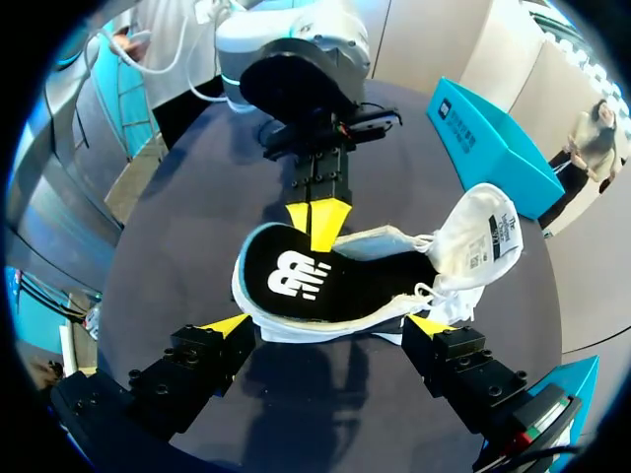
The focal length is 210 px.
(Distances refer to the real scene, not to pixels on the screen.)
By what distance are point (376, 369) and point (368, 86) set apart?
766mm

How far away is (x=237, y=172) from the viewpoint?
30.8 centimetres

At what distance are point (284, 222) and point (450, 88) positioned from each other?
537mm

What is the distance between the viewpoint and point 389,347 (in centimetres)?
21.3

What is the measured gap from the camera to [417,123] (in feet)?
1.493

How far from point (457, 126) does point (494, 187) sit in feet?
1.254

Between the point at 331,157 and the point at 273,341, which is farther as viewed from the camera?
the point at 273,341

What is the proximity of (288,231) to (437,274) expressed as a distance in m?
0.130

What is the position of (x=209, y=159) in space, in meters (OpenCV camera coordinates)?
(-0.223, -0.156, 0.320)

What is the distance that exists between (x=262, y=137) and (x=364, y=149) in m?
0.199

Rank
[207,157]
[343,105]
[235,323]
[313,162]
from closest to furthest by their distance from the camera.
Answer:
[235,323], [343,105], [313,162], [207,157]

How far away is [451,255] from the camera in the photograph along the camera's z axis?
0.155 m

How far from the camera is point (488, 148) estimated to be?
0.269 m

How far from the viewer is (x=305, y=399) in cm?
17.7

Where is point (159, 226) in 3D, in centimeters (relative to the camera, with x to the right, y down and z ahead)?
(-26.9, -2.6, 24.8)

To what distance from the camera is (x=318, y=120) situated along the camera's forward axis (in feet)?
0.495

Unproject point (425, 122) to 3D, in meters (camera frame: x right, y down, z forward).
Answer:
(0.272, -0.338, 0.469)

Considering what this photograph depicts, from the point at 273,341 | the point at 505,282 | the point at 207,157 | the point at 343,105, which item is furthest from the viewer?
the point at 207,157

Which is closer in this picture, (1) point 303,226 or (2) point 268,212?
(1) point 303,226

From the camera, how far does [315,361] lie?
199 millimetres

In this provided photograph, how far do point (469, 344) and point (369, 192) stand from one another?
10.93 inches

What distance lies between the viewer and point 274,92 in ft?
0.391

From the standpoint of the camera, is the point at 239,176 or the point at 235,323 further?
the point at 239,176
